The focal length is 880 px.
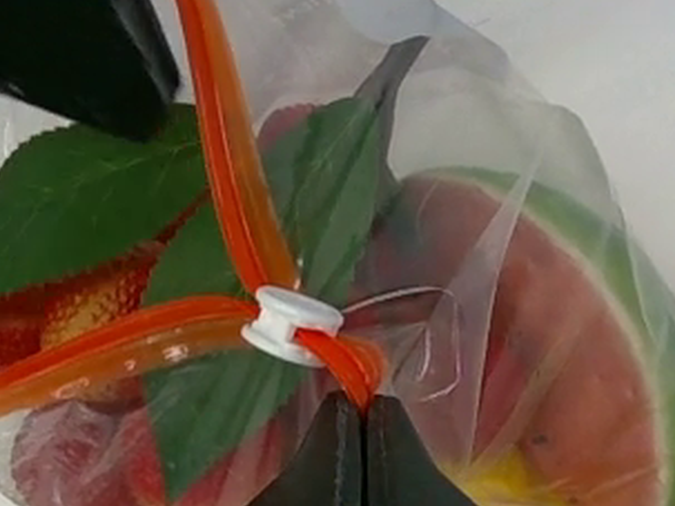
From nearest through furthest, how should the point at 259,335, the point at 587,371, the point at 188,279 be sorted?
the point at 259,335
the point at 188,279
the point at 587,371

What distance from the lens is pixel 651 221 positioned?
388 millimetres

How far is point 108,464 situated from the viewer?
18.8cm

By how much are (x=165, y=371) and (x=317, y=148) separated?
0.057 metres

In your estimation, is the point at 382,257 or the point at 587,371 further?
the point at 587,371

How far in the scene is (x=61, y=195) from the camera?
7.52 inches

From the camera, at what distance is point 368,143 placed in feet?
0.620

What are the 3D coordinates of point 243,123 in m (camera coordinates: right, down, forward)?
(-0.018, -0.025, 0.172)

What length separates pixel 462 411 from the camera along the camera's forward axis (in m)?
0.192

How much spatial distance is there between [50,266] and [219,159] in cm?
4.9

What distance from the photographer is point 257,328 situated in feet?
0.504

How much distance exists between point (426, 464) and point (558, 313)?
0.108 metres

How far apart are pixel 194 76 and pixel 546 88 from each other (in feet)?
0.926

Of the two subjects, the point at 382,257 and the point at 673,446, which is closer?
the point at 382,257

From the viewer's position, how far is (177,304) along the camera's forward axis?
170 millimetres

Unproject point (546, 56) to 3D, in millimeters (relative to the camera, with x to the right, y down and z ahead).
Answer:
(103, -96, 429)

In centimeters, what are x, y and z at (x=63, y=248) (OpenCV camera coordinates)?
(-5.8, -0.1, 18.9)

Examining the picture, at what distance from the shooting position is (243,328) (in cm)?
15.6

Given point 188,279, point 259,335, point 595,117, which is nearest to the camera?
point 259,335

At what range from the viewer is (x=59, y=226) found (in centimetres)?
19.0

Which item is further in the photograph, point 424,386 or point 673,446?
point 673,446

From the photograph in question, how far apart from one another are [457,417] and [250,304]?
58mm

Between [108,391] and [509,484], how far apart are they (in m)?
0.096
